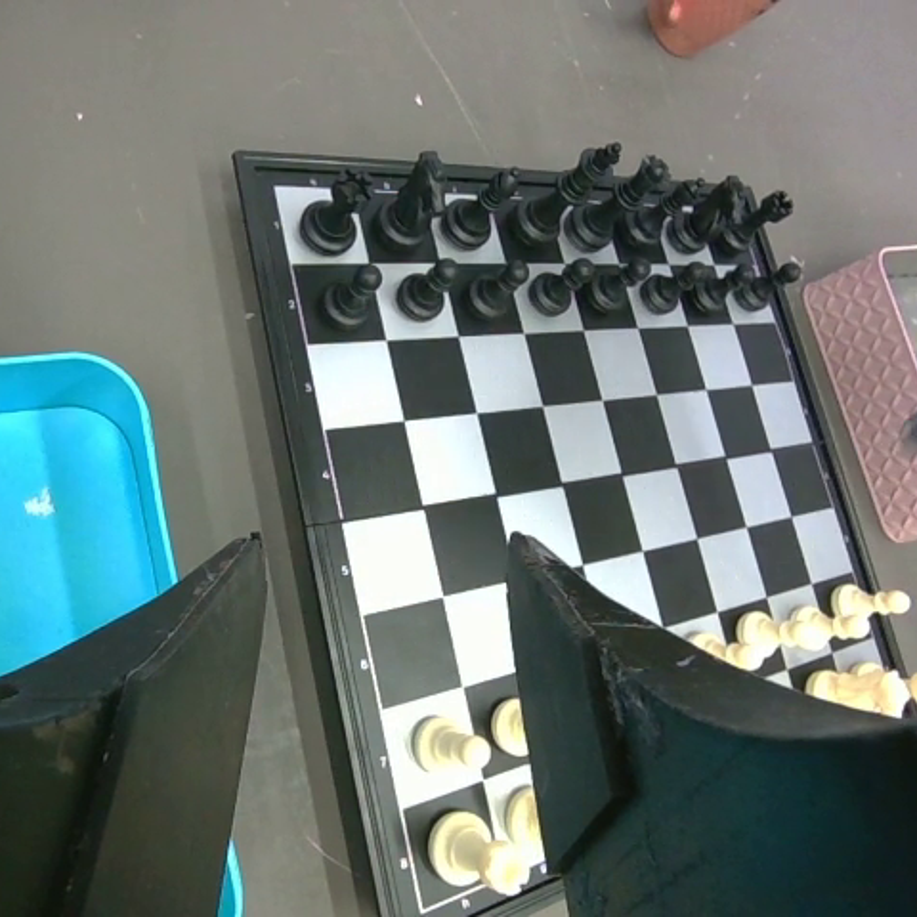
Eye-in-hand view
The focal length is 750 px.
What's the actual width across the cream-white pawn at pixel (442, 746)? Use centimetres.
1.7
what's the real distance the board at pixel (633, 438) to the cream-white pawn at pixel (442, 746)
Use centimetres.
17.4
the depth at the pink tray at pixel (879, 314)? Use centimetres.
43.0
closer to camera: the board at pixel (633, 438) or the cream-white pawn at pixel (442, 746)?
cream-white pawn
